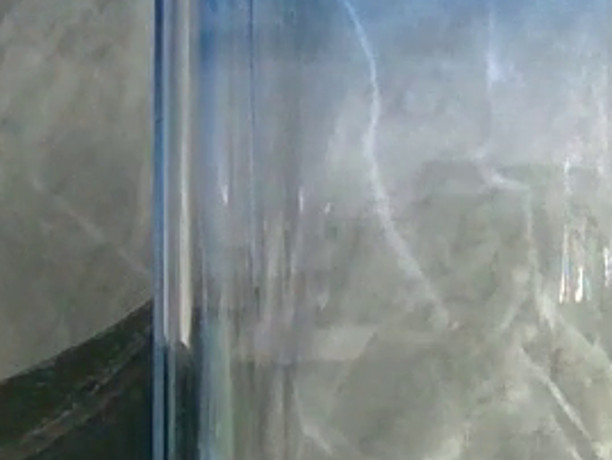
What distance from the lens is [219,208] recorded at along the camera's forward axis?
0.346ft

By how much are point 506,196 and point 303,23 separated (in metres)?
0.029

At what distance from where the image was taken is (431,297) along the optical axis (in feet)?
0.345

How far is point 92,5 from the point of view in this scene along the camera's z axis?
0.583 ft

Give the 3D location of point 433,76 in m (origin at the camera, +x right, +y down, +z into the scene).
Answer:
(0.014, -0.017, 0.106)

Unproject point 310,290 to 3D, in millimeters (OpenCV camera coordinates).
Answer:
(1, 6, 106)

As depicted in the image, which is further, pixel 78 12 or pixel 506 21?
pixel 78 12

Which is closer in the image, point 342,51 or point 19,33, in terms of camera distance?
point 342,51

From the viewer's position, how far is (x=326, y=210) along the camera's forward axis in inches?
4.17

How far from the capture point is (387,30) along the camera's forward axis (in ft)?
0.348

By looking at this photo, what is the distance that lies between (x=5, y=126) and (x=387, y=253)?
8.7 cm

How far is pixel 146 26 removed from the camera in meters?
0.184

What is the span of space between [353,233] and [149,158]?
8.5 cm

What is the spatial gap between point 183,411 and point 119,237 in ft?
0.260

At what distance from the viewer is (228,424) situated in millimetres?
105

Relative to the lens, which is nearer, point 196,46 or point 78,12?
point 196,46

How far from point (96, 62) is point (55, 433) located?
0.101 m

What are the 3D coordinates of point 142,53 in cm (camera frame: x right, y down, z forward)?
(-2.8, -3.2, 18.3)

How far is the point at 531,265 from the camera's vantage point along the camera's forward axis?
0.343 feet

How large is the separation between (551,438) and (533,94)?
0.121ft

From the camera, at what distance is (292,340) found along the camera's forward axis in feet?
0.347
